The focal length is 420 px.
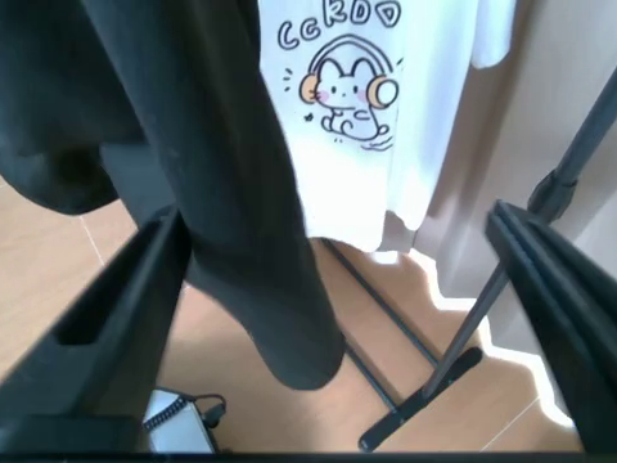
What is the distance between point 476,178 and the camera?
806mm

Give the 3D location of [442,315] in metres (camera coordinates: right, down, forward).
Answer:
(0.392, 0.245, 1.203)

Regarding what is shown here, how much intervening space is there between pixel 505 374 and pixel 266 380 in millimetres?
648

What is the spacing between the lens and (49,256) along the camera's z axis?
136.5cm

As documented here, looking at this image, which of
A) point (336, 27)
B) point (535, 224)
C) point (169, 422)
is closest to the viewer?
point (535, 224)

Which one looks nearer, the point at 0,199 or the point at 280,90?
the point at 280,90

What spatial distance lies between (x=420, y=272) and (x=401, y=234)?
9.77 inches

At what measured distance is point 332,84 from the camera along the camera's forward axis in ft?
2.119

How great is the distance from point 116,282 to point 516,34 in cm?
65.0

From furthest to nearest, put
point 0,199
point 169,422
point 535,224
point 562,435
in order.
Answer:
point 0,199 > point 562,435 > point 169,422 > point 535,224

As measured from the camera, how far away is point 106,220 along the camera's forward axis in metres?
1.444

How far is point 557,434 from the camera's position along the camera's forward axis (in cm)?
102.3

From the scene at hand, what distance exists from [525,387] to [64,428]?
125.1cm

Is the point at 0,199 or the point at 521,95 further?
the point at 0,199

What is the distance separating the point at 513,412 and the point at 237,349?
0.753 m

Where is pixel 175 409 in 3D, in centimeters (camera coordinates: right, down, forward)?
(-26.8, 35.8, 83.0)

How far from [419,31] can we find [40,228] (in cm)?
141.4

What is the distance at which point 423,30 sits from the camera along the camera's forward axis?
0.558 m

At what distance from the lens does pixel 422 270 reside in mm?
1286

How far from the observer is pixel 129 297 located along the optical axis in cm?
10.1

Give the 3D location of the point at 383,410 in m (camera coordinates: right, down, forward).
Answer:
(0.194, 0.462, 1.062)

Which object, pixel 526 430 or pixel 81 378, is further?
pixel 526 430

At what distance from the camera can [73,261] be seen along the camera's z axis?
135.4cm
